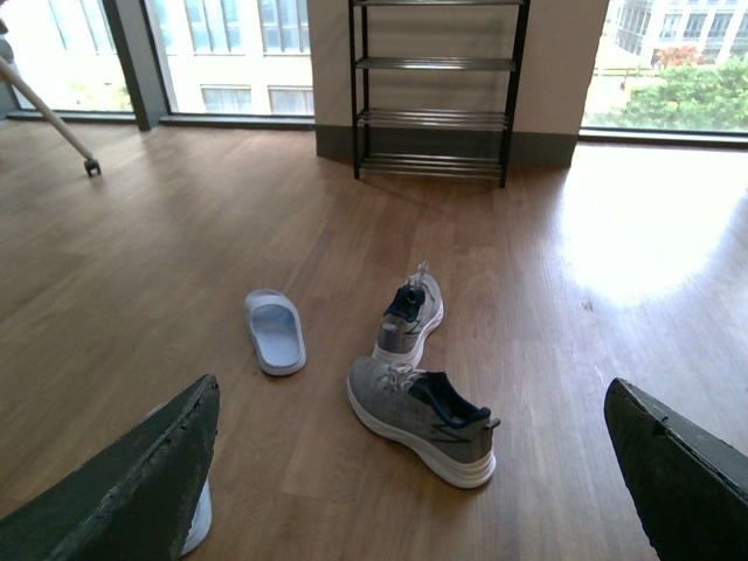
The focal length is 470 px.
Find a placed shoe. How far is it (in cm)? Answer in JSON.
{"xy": [409, 406], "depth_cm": 64.4}
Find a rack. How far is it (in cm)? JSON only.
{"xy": [494, 123], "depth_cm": 155.4}
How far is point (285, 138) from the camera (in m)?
1.940
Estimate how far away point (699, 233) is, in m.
1.235
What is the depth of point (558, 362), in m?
0.814
